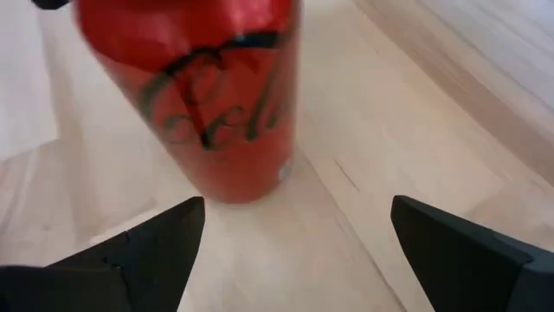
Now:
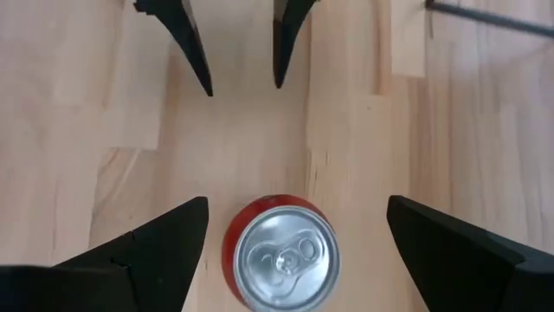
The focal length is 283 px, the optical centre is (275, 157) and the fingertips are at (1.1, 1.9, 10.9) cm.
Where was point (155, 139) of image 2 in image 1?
[54, 130]
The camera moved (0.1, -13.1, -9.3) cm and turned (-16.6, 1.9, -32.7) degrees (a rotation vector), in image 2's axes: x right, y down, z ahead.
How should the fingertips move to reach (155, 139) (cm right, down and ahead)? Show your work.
Same point in image 1: (54, 130)
Lens distortion: small
Without the rotation = (54, 130) rotated by (16.6, -1.9, 32.7) degrees = (89, -100)
Shift in y = -100 − 139 = -239 px
Pixels from centre = -100 − 157 = -257 px
Depth = (focal length × move down − pixels from centre × move ahead) ÷ shift = (283 × (-13.1) − (-257) × (-9.3)) ÷ (-239) = (-3707.3 − 2390.1) ÷ (-239) = -6097.4 ÷ (-239) = 25.5 cm
Right of the camera = (x − centre x) × depth ÷ focal length = (155 − 275) × 25.5 ÷ 283 = -10.8 cm
Down from the camera = (y − centre y) × depth ÷ focal length = (139 − 157) × 25.5 ÷ 283 = -1.6 cm
Offset = (right, down, depth) − fingertips = (-10.8, -1.6, 25.5) − (1.1, 1.9, 10.9) = (-11.9, -3.5, 14.6) cm
If I closed now, would that point be between the fingertips? no
